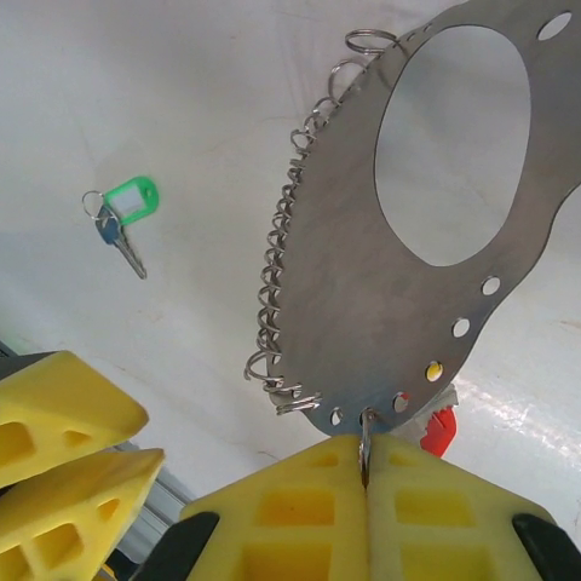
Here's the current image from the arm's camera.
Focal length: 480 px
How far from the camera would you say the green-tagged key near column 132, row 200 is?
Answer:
29.1 cm
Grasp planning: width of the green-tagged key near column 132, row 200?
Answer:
2.3 cm
